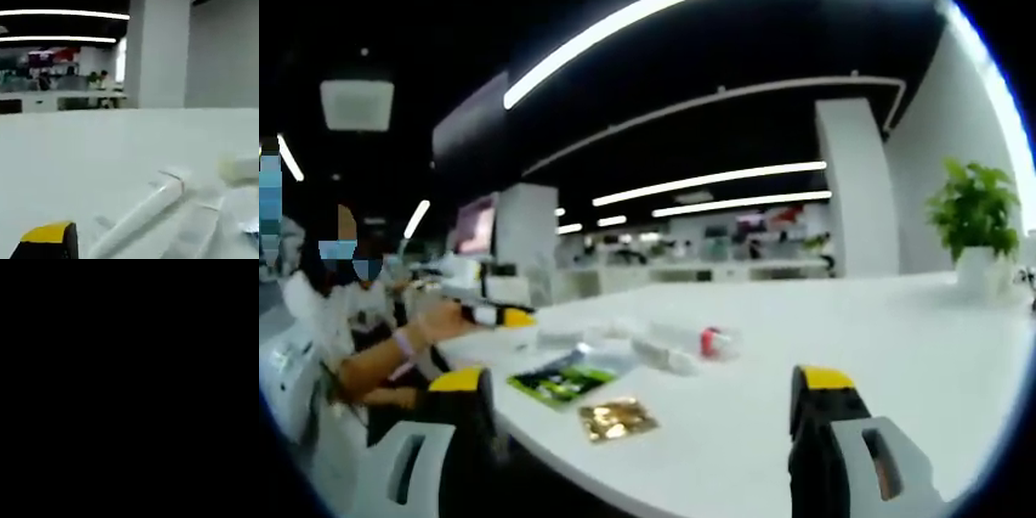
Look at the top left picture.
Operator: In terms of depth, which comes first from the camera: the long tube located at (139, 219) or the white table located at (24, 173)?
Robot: The long tube
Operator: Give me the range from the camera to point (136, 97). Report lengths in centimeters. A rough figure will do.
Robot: 290 cm
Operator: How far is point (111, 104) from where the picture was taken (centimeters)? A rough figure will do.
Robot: 321 cm
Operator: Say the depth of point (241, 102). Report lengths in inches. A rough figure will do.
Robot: 104 in
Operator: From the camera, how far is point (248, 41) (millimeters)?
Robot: 2449 mm
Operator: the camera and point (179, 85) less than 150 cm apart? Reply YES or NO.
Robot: NO
